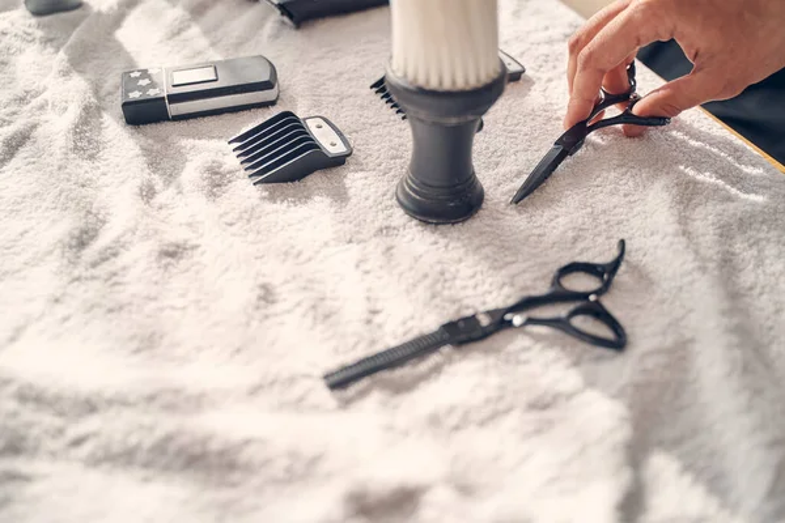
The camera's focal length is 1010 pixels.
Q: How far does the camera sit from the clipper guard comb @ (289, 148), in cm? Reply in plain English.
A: The range from the camera to the clipper guard comb @ (289, 148) is 62.3 centimeters.
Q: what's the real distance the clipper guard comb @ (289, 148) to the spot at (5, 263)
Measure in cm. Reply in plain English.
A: The 3D distance between the clipper guard comb @ (289, 148) and the spot at (5, 263) comes to 17.8 centimeters.
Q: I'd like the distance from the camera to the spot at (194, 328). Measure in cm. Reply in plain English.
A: The estimated depth of the spot at (194, 328) from the camera is 53.0 centimeters.
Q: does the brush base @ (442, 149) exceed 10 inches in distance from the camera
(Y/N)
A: Y
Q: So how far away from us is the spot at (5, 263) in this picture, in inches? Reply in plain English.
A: From the lens, the spot at (5, 263) is about 22.3 inches away.
